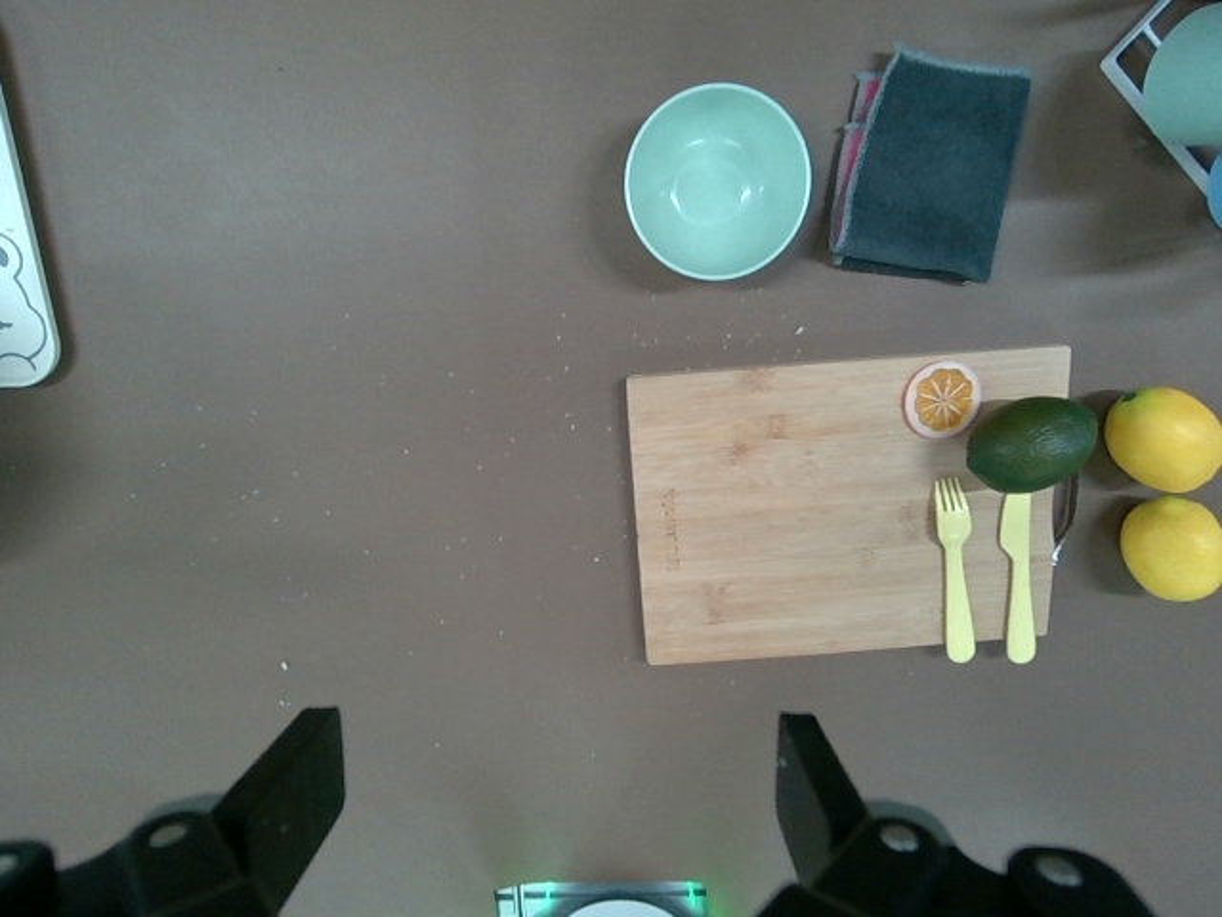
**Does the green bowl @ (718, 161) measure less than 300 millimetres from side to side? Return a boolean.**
True

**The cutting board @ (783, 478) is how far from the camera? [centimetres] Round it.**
56 centimetres.

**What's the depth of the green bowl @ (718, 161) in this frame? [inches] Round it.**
20 inches.

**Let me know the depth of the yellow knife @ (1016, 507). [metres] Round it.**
0.56 metres.

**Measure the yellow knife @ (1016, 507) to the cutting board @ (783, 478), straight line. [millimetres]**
181 millimetres.

